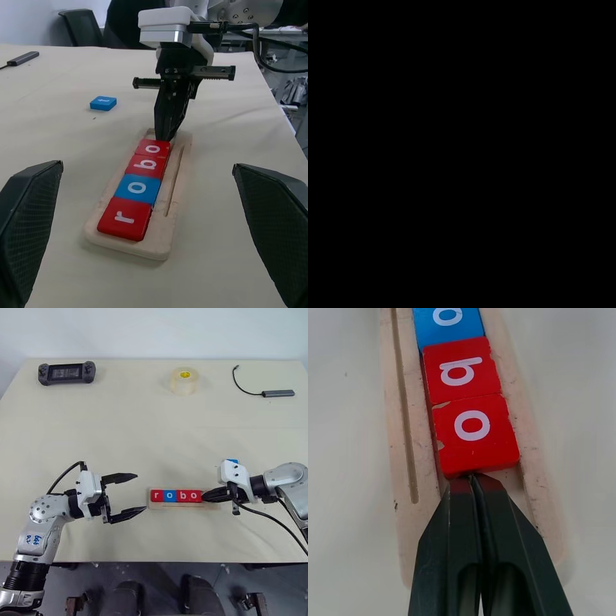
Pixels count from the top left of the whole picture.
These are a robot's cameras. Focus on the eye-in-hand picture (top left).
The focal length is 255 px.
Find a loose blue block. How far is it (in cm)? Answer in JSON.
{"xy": [102, 103], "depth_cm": 37.4}
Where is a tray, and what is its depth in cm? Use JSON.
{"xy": [164, 215], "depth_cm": 19.3}
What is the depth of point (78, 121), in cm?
34.4
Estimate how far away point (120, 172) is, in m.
0.241
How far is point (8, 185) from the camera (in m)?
0.073
